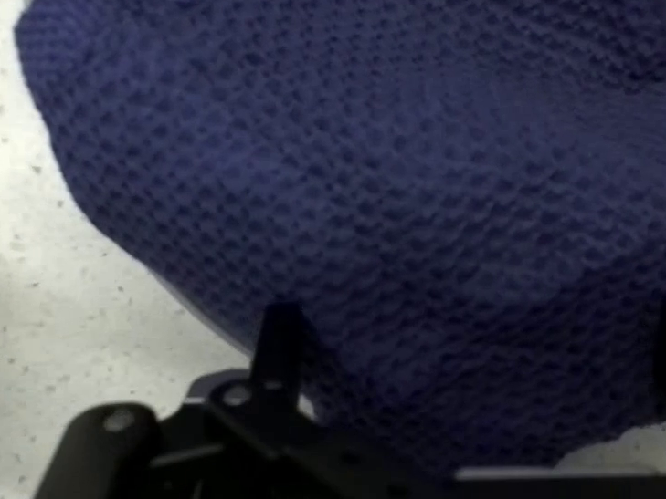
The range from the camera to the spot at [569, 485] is 9.0 cm.
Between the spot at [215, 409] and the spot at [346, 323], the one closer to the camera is the spot at [215, 409].
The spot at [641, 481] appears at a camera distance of 8.9 cm.
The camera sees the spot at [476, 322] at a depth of 14.7 cm.
